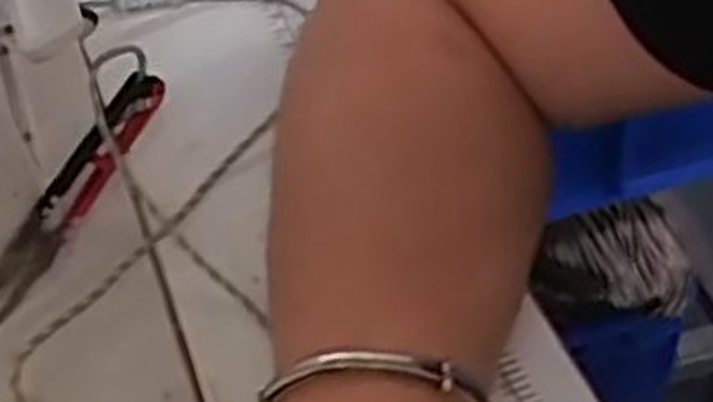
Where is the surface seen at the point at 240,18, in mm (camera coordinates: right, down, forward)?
(-50, -78, 483)

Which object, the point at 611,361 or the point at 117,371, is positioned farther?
the point at 611,361

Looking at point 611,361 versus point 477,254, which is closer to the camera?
point 477,254

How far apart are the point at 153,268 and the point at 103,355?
0.035m

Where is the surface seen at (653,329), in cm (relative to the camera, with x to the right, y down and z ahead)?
(21.7, 9.4, 86.3)

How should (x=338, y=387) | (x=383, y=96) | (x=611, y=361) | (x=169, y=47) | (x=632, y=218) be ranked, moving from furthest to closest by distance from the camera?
(x=611, y=361)
(x=632, y=218)
(x=169, y=47)
(x=383, y=96)
(x=338, y=387)

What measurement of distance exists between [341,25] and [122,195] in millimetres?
112

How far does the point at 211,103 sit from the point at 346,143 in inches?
5.42

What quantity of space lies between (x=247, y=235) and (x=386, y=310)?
0.100 metres

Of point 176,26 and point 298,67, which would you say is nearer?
point 298,67

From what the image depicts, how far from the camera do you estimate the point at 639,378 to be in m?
0.903

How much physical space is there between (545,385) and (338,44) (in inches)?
4.80

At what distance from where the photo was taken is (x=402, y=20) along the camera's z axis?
1.138 ft

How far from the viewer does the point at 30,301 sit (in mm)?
391

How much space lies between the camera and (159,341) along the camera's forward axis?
38.4 cm

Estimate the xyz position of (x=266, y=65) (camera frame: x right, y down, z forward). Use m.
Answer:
(-0.037, -0.056, 0.461)

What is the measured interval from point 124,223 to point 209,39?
0.099 m

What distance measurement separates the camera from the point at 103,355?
14.88 inches

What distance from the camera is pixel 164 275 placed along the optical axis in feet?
1.293

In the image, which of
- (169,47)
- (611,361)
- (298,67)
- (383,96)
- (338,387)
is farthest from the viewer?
(611,361)

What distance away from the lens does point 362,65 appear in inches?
13.32

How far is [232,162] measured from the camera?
0.423m

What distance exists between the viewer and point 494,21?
0.359m
